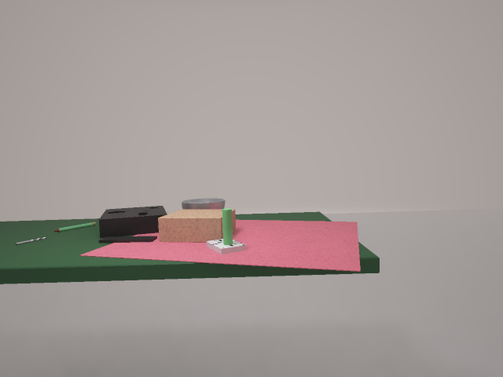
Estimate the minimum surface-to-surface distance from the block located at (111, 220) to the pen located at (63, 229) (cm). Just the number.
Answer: 3.1
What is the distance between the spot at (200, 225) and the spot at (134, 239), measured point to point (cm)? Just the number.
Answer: 15.6
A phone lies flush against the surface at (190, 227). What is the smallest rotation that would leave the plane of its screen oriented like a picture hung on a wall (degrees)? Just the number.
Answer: 0
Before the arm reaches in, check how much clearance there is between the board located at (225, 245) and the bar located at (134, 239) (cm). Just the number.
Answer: 13.7
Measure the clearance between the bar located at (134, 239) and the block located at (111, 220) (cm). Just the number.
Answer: 2.5
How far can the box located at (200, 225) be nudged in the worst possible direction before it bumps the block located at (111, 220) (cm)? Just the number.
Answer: 2.7
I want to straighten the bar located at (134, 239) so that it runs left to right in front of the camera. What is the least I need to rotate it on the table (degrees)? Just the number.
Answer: 3
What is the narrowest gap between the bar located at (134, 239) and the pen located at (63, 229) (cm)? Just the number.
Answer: 19.9
